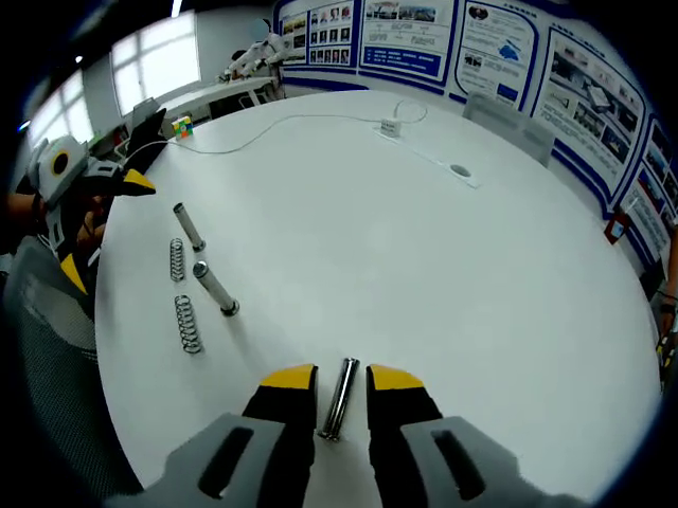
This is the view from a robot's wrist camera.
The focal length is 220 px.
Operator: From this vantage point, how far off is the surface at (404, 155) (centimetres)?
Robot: 35.2
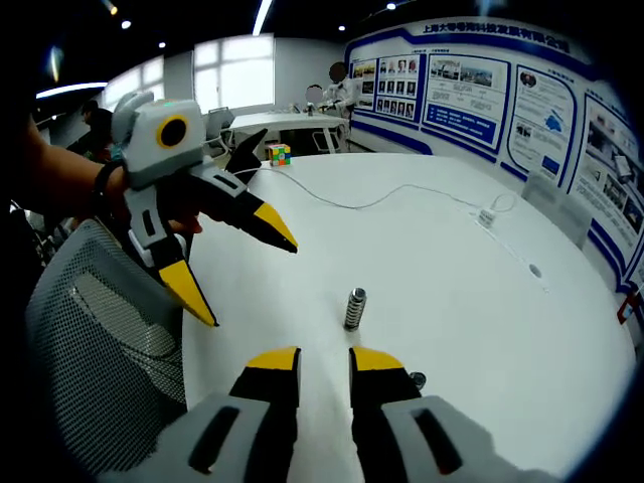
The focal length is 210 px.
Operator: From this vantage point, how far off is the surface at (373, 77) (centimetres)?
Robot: 273.0
